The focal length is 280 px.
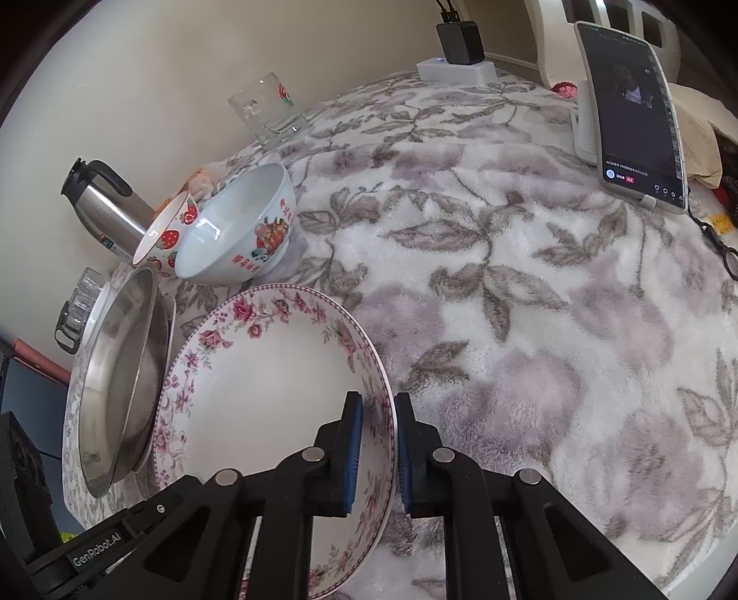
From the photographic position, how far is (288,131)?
0.334 m

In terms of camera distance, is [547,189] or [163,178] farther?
[163,178]

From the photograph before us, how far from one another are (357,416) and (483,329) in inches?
2.82

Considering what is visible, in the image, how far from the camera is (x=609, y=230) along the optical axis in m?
0.118

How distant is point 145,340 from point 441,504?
187 millimetres

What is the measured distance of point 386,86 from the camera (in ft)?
1.102

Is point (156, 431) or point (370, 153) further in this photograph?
point (370, 153)

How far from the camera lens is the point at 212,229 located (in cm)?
21.6

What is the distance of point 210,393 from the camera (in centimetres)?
17.3

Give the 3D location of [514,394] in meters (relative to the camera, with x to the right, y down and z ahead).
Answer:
(0.062, 0.030, 0.111)

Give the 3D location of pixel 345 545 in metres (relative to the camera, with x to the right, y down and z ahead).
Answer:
(-0.013, 0.097, 0.097)

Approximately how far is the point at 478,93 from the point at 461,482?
37.7cm

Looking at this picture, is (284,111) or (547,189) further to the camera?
(284,111)

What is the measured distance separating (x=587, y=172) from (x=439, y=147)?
0.122 m

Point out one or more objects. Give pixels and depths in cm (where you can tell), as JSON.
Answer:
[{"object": "strawberry bowl", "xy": [169, 233], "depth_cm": 23.5}, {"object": "plain cream-coloured wall", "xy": [152, 69]}, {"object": "blue-white bowl", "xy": [235, 228], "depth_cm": 22.0}, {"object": "flower plate", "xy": [272, 393], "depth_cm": 15.5}]

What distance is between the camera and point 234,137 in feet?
1.452

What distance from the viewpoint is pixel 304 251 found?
0.204 m

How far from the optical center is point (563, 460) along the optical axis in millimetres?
90
